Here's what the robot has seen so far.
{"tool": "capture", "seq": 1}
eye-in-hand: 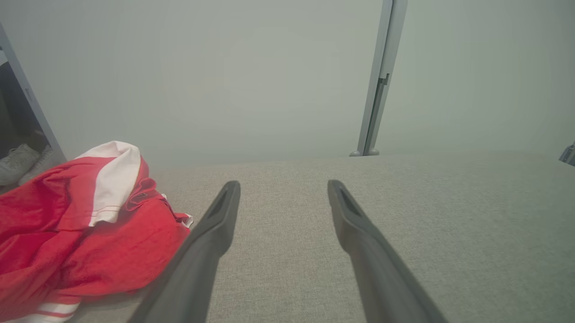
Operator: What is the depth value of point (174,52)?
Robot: Roughly 560 mm
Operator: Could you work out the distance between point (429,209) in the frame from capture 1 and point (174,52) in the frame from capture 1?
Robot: Roughly 665 mm
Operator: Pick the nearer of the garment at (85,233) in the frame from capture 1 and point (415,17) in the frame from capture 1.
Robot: The garment at (85,233) in the frame from capture 1
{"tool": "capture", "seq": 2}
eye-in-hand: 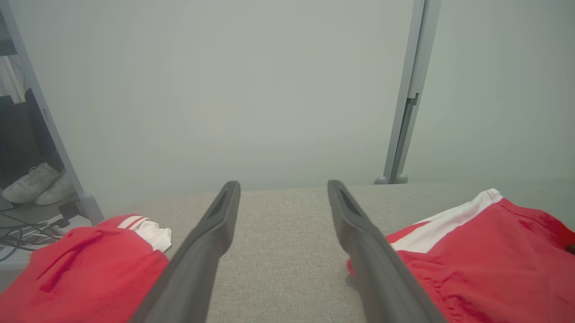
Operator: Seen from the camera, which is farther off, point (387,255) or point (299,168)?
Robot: Point (299,168)
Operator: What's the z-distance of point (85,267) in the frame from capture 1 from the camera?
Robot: Roughly 198 mm
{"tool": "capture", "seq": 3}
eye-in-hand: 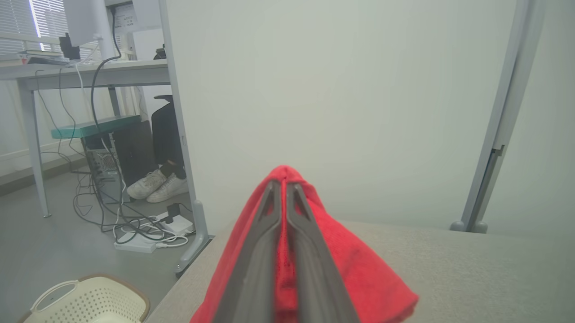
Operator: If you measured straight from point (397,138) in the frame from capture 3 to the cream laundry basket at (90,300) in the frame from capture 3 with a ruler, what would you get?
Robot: Roughly 1047 mm
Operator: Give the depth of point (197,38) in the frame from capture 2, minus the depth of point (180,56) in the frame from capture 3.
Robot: -178 mm
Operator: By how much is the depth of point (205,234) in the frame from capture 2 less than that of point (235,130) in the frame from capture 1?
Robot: 622 mm
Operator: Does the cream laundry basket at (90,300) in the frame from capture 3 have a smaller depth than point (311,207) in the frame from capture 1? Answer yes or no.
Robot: No
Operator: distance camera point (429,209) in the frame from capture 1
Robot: Roughly 319 mm
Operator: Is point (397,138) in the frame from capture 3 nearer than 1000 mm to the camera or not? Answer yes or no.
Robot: Yes
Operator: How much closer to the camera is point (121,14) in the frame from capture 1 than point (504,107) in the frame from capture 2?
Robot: 147 mm
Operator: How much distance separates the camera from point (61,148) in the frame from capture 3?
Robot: Roughly 1929 mm
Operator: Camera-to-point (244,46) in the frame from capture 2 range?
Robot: Roughly 533 mm
